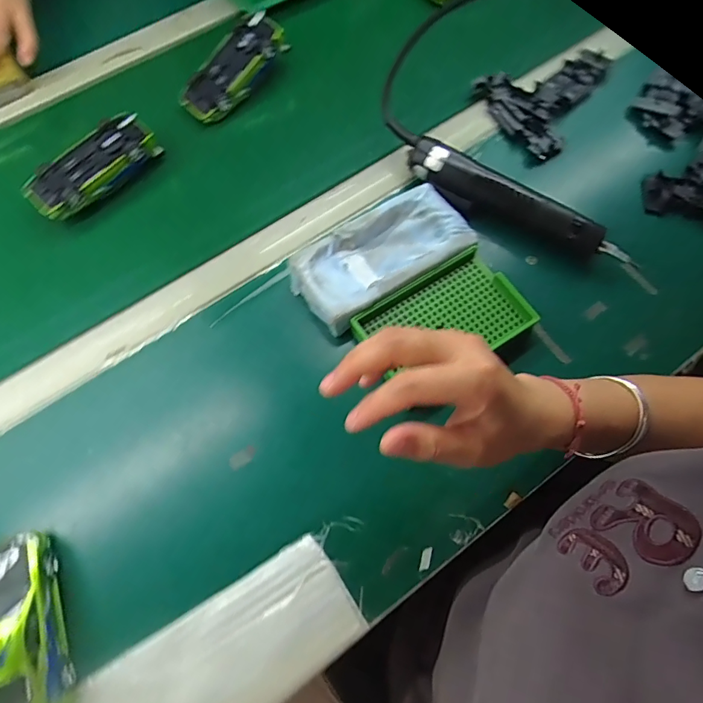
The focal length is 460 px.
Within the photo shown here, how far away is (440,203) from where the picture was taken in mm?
429

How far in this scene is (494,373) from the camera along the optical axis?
0.229 meters

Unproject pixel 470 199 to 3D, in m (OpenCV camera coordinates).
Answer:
(0.114, -0.145, 0.439)

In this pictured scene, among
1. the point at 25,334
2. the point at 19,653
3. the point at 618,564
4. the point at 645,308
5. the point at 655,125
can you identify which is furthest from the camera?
the point at 25,334

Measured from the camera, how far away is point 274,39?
0.503 meters

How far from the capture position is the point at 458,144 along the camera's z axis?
0.523 m

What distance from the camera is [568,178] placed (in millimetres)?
780

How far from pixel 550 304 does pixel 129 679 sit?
445 millimetres

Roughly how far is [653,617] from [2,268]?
919 mm

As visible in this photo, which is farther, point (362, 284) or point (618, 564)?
point (362, 284)

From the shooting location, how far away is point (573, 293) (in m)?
0.423

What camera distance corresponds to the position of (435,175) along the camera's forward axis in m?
0.448

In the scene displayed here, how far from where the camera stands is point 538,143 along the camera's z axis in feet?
1.549

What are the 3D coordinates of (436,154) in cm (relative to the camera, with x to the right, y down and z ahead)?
(8.2, -18.9, 44.0)

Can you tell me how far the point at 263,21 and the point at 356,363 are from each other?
0.472m

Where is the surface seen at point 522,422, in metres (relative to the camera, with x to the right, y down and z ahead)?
(0.096, 0.040, 0.258)

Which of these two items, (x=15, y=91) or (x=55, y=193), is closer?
(x=55, y=193)

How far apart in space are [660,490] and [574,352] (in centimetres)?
17.9

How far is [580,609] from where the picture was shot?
0.706 ft

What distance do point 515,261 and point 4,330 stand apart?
0.836 meters

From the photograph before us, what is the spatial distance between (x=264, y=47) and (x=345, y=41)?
1.533 ft

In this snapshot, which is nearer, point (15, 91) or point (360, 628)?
point (360, 628)

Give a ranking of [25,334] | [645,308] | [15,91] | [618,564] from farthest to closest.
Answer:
[25,334] → [15,91] → [645,308] → [618,564]
